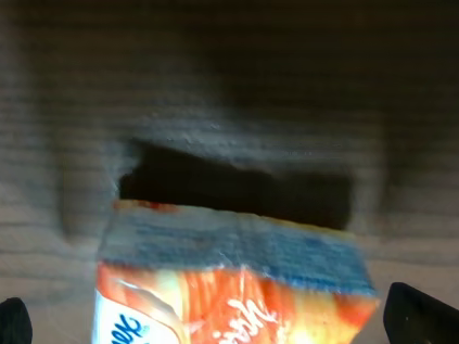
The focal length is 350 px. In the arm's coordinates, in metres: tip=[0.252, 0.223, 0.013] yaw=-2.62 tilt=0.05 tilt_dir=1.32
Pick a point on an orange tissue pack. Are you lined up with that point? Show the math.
Orange tissue pack: pixel (228, 304)
Where the gripper would land: (197, 323)
Gap right in the picture: about 0.007 m
Gap up in the picture: about 0.012 m
Picture right, in the arm's axes = (cos(yaw), sin(yaw)) = (cos(-2.62), sin(-2.62)) = (-0.867, -0.498)
Picture up, in the arm's axes = (-sin(yaw), cos(yaw)) = (0.498, -0.867)
Move = gap right * picture right + gap up * picture up = 0.007 * (-0.867, -0.498) + 0.012 * (0.498, -0.867) = (0.000, -0.014) m
Goal = tip + move = (0.252, 0.223) + (0.000, -0.014) = (0.252, 0.209) m
Distance to move = sqrt(0.000^2 + (-0.014)^2) = 0.014 m
Lined up (within 0.02 m)? 0.014 < 0.02, so yes
